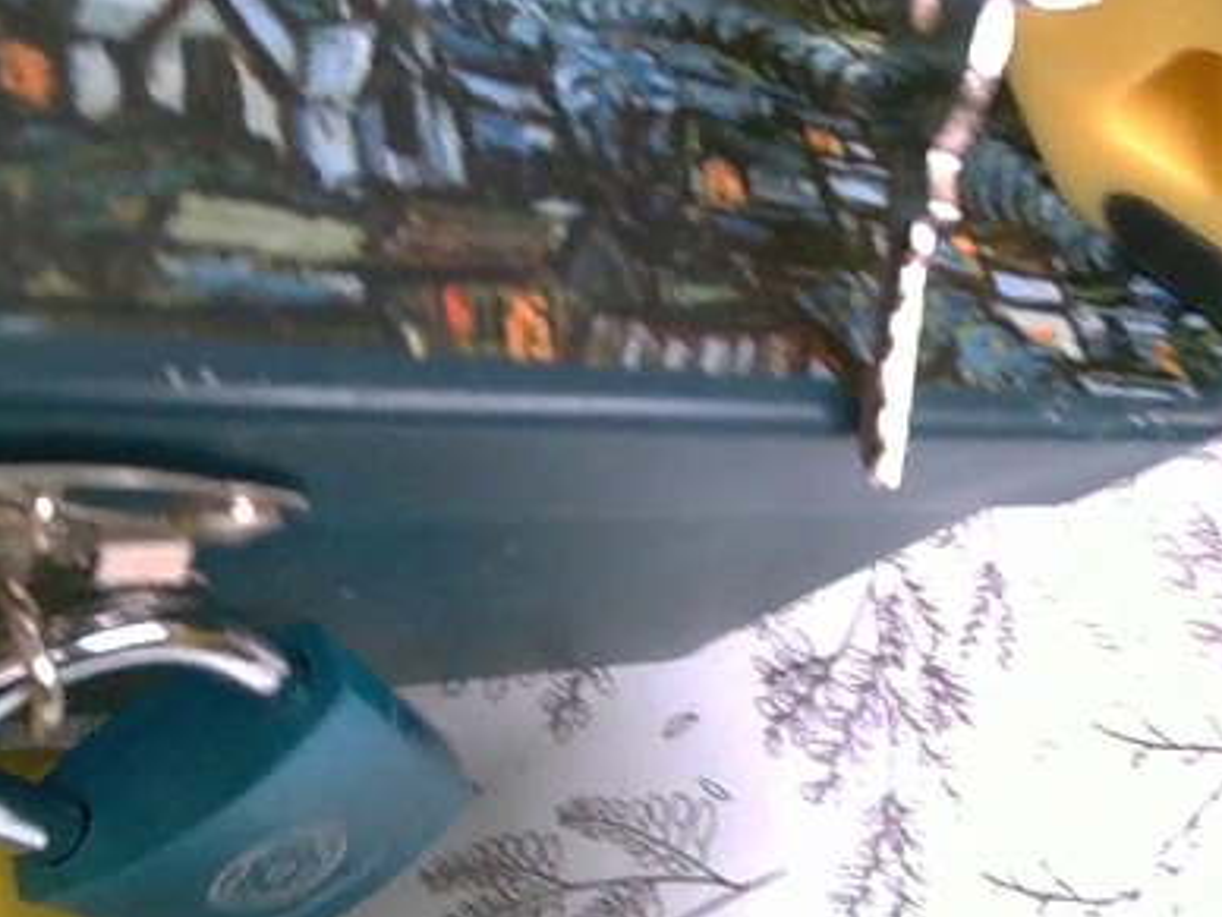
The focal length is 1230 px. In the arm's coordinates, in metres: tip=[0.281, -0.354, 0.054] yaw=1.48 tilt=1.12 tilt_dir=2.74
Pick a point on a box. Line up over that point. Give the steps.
Box: pixel (114, 4)
Where the gripper would land: (483, 874)
Error right in the picture ≈ -0.053 m
Error up in the picture ≈ 0.019 m
Picture right, in the arm's axes = (cos(yaw), sin(yaw)) = (cos(1.48), sin(1.48)) = (0.091, 0.996)
Picture up, in the arm's axes = (-sin(yaw), cos(yaw)) = (-0.996, 0.091)
Move = error right × picture right + error up × picture up = -0.053 × (0.091, 0.996) + 0.019 × (-0.996, 0.091) = (-0.024, -0.051) m
New position = tip + move = (0.281, -0.354) + (-0.024, -0.051) = (0.257, -0.405) m
Length of the move = √((-0.024)² + (-0.051)²) = 0.056 m
Lined up already (within 0.02 m)? 0.056 ≥ 0.02, so no
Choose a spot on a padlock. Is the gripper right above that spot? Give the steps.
Padlock: pixel (256, 820)
Where the gripper would land: (483, 874)
Error right in the picture ≈ -0.031 m
Error up in the picture ≈ -0.005 m (measured in the arm's xy plane; from this camera angle, the point appears above the landing spot)
Picture right, in the arm's axes = (cos(yaw), sin(yaw)) = (cos(1.48), sin(1.48)) = (0.091, 0.996)
Picture up, in the arm's axes = (-sin(yaw), cos(yaw)) = (-0.996, 0.091)
Move = error right × picture right + error up × picture up = -0.031 × (0.091, 0.996) + (-0.005) × (-0.996, 0.091) = (0.002, -0.031) m
New position = tip + move = (0.281, -0.354) + (0.002, -0.031) = (0.283, -0.385) m
Length of the move = √(0.002² + (-0.031)²) = 0.031 m
Lined up (within 0.02 m)? 0.031 ≥ 0.02, so no
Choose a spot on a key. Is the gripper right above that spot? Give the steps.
Key: pixel (914, 272)
Where the gripper would land: (483, 874)
Error right in the picture ≈ -0.010 m (measured in the arm's xy plane; from this camera angle, the point appears right of the landing spot)
Error up in the picture ≈ 0.019 m
Picture right, in the arm's axes = (cos(yaw), sin(yaw)) = (cos(1.48), sin(1.48)) = (0.091, 0.996)
Picture up, in the arm's axes = (-sin(yaw), cos(yaw)) = (-0.996, 0.091)
Move = error right × picture right + error up × picture up = -0.010 × (0.091, 0.996) + 0.019 × (-0.996, 0.091) = (-0.020, -0.008) m
New position = tip + move = (0.281, -0.354) + (-0.020, -0.008) = (0.261, -0.362) m
Length of the move = √((-0.020)² + (-0.008)²) = 0.022 m
Lined up (within 0.02 m)? 0.022 ≥ 0.02, so no
